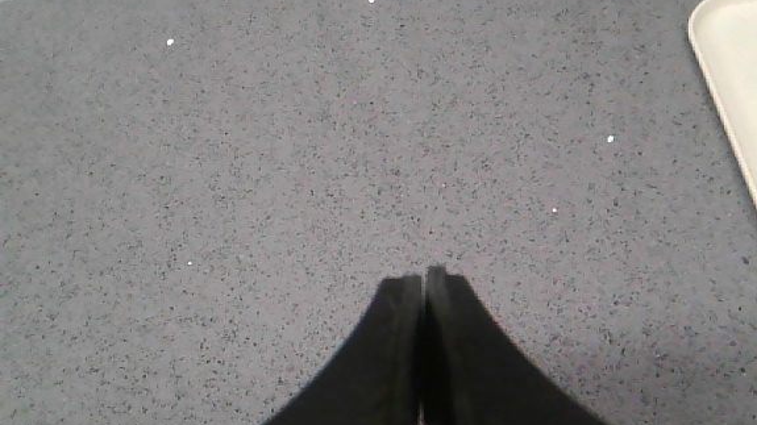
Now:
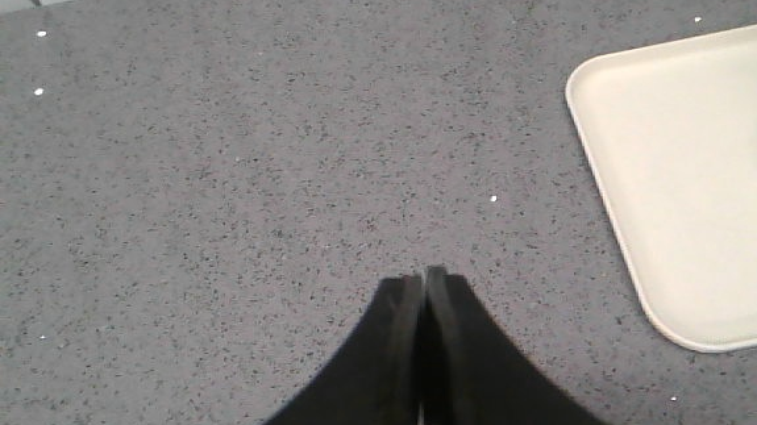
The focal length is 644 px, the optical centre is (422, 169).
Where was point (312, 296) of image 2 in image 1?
[431, 231]
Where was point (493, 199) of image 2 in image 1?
[609, 139]
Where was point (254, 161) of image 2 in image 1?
[370, 104]
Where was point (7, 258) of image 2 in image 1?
[153, 194]
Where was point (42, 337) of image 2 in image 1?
[190, 263]
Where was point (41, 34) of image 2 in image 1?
out of view
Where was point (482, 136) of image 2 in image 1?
[597, 76]
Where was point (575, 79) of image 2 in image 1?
[698, 16]
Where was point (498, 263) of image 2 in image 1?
[615, 203]
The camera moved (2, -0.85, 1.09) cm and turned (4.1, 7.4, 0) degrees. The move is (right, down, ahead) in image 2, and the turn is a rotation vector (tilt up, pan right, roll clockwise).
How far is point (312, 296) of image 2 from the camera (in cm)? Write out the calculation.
Same point in image 1: (431, 231)
Lens distortion: small
Corrected for the turn = (431, 231) rotated by (-4.1, -7.4, 0) degrees = (347, 279)
Parallax in x = 347 - 312 = 35 px
Pixels from centre = 347 - 422 = -75 px
Depth = (focal length * move right - pixels from centre * move ahead) / parallax = (644 * 2 - (-75) * 1.09) / 35 = (1288 - (-81.75)) / 35 = 1369.75 / 35 = 39.1 cm
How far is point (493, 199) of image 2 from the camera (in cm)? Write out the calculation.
Same point in image 1: (609, 139)
Lens distortion: small
Corrected for the turn = (609, 139) rotated by (-4.1, -7.4, 0) degrees = (521, 185)
Parallax in x = 521 - 493 = 28 px
Pixels from centre = 521 - 422 = 99 px
Depth = (focal length * move right - pixels from centre * move ahead) / parallax = (644 * 2 - 99 * 1.09) / 28 = (1288 - 107.91) / 28 = 1180.09 / 28 = 42.1 cm
